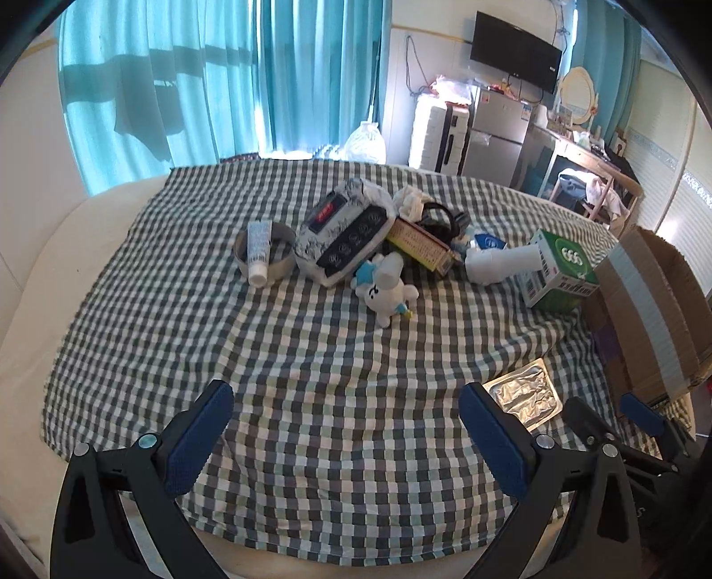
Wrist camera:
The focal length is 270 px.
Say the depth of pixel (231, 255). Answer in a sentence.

From the lens, pixel (231, 255) is about 34.6 cm away.

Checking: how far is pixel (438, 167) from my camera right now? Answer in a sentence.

In camera coordinates, pixel (438, 167) has a depth of 153.7 cm.

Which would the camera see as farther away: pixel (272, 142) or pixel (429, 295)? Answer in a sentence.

Looking at pixel (272, 142) and pixel (429, 295), the one further back is pixel (272, 142).

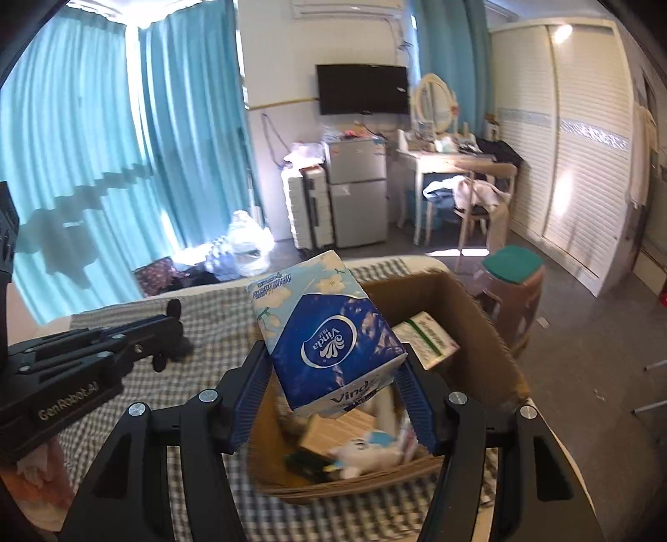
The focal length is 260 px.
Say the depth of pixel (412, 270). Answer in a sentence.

From the lens, pixel (412, 270) is about 58.3 cm away.

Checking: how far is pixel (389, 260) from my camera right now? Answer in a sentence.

In camera coordinates, pixel (389, 260) has a depth of 61.6 cm.

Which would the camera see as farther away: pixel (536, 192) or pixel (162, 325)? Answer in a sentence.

Looking at pixel (536, 192) and pixel (162, 325), the one further back is pixel (536, 192).

